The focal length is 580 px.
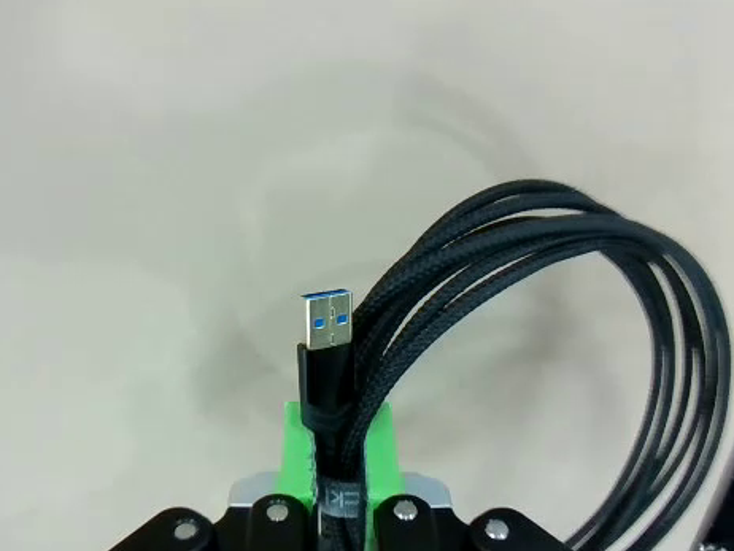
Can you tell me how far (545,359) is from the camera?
0.786 feet

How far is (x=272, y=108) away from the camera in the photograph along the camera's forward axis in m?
0.200

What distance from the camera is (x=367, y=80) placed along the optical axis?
7.99 inches

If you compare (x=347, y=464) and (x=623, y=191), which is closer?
(x=347, y=464)

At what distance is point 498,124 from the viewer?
215 millimetres

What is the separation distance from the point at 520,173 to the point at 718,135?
0.112 meters

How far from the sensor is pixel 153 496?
223 millimetres

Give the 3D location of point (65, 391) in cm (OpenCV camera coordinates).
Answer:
(-12.2, 4.7, 20.8)

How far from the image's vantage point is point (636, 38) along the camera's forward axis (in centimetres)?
21.7

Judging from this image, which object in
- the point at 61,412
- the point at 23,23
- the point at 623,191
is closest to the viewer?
the point at 23,23

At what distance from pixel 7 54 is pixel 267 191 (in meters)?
0.117

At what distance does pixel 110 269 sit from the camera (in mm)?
202

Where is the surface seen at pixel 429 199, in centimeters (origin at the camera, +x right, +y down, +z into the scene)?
(2.4, -2.9, 21.6)

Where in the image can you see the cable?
(556, 288)

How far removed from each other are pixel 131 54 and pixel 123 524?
19.8 centimetres

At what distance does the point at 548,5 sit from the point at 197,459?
236 millimetres

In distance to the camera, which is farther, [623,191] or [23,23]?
[623,191]

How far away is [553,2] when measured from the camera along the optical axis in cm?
20.7
